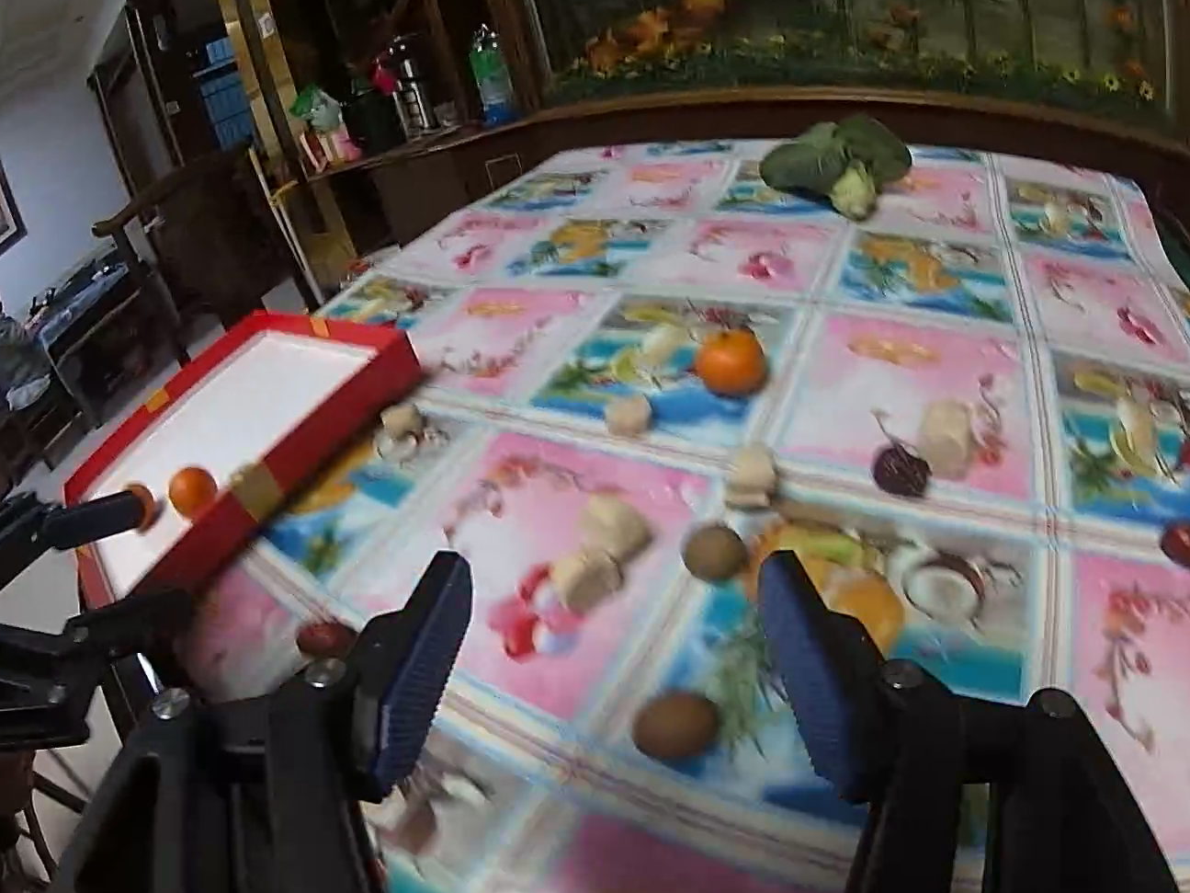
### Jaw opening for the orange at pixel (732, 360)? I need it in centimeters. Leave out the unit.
3.7

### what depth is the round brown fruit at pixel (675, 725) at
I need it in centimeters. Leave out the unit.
14.8

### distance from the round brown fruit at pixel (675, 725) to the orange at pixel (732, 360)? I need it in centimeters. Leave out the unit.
17.9

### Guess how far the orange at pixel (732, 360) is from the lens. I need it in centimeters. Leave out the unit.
27.5

